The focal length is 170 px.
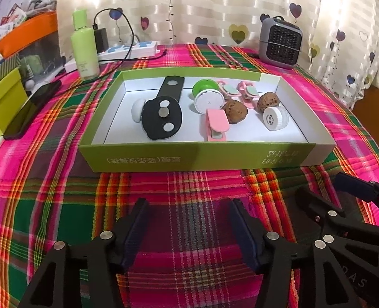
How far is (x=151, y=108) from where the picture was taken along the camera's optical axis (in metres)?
0.164

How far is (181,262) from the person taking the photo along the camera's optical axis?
3.80 inches

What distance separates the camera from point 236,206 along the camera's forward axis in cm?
10.2

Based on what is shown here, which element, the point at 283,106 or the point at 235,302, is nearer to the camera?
the point at 235,302

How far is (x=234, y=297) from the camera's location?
0.079 meters

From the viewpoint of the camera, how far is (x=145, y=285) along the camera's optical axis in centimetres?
8.4

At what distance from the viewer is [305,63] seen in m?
0.474

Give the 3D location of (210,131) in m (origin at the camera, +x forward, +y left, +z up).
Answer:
(0.162, -0.020, 0.021)

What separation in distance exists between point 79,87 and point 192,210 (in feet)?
0.996

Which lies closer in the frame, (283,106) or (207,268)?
(207,268)

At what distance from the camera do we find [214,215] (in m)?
0.120

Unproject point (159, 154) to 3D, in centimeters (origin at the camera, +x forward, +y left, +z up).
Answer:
(12.3, 2.2, 0.0)

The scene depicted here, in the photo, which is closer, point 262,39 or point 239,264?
point 239,264

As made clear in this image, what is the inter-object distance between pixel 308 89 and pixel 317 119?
0.207 meters

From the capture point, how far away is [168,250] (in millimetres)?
102

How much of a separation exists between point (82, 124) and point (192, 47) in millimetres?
376

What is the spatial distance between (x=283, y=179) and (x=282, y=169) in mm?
11
